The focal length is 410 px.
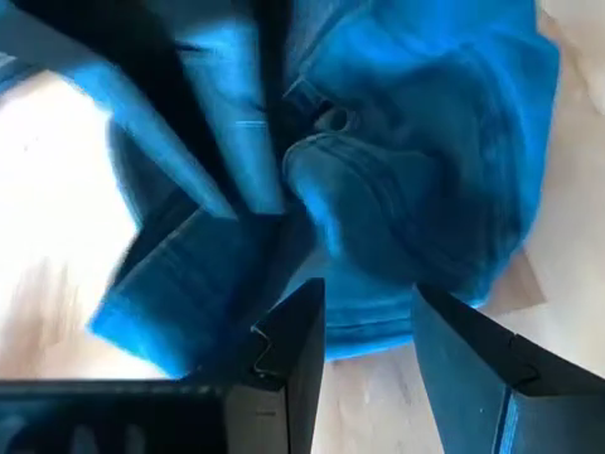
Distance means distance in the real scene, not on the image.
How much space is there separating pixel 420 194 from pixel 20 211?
0.282 m

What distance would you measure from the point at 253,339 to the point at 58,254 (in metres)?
0.235

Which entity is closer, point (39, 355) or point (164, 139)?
point (164, 139)

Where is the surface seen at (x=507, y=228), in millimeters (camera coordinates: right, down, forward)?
(73, 1, 140)

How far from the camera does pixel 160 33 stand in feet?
0.317

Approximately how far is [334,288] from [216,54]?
7.6 centimetres

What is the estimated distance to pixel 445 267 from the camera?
13.9 centimetres

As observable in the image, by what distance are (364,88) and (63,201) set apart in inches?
8.55

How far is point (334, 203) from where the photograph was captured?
5.23 inches

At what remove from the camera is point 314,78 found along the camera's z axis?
0.172 meters

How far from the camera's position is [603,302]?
0.124 m

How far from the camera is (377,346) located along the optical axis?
0.446ft

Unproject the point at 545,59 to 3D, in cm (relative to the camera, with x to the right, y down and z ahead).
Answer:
(9.1, -6.3, 14.5)

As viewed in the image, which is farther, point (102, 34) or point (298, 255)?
point (298, 255)

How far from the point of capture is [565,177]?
14.5 cm

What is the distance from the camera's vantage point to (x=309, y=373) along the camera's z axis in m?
0.076

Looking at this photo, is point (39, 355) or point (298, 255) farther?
point (39, 355)

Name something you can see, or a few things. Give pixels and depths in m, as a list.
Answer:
- dark blue hat (437, 164): 0.152 m
